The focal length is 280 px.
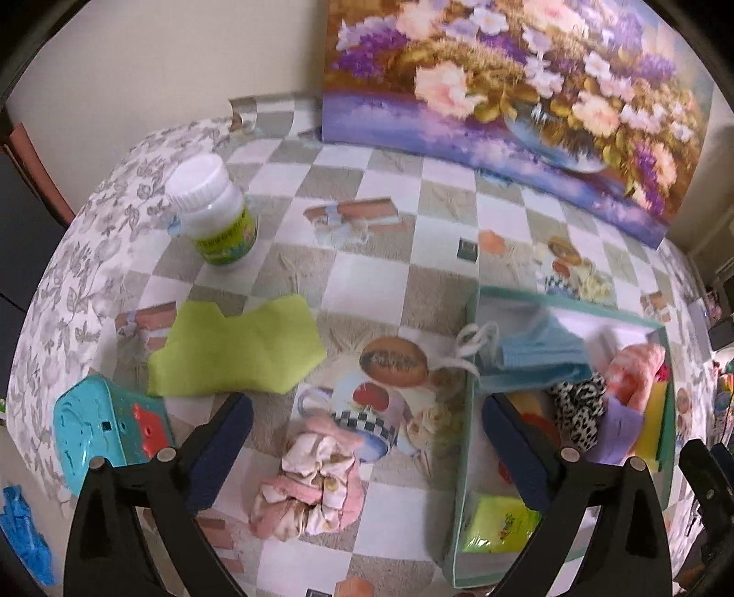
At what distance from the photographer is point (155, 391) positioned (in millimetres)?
193

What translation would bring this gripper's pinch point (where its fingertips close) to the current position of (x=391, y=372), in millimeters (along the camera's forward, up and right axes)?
(81, -9, 20)

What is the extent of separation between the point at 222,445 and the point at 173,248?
0.27m

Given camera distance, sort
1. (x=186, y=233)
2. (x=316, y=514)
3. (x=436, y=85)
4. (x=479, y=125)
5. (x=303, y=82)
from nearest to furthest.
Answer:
(x=316, y=514) → (x=186, y=233) → (x=436, y=85) → (x=479, y=125) → (x=303, y=82)

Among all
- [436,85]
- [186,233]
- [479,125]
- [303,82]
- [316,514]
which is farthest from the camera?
[303,82]

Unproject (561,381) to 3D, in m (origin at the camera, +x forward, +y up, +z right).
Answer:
(0.161, -0.047, 0.139)

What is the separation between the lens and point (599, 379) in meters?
0.17

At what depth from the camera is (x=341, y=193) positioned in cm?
28.7

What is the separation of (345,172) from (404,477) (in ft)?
1.04

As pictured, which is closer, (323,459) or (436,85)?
(323,459)

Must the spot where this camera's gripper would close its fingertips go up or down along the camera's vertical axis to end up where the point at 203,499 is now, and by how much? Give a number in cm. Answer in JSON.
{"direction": "down", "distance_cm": 2.0}

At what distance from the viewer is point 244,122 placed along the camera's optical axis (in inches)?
13.81

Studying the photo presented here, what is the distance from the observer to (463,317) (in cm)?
23.1

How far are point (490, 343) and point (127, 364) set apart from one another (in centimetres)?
32.6

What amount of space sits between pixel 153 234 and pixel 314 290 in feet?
0.77

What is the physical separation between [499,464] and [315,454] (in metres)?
0.14

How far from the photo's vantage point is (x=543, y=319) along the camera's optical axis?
193 mm

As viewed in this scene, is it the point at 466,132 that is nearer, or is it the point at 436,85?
the point at 436,85

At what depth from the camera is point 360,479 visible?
0.587ft

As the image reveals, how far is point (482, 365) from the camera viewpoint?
0.606 feet

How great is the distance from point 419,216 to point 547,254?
0.496 ft

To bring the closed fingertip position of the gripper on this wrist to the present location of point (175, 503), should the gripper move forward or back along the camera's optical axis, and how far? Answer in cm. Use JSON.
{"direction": "back", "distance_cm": 8.5}

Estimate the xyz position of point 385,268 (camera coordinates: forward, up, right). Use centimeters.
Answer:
(24.8, 4.1, 1.8)

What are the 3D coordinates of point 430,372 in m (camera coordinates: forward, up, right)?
(0.213, -0.044, 0.051)

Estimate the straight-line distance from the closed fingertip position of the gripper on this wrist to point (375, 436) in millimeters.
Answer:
81

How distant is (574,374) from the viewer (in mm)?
156

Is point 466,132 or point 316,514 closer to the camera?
point 316,514
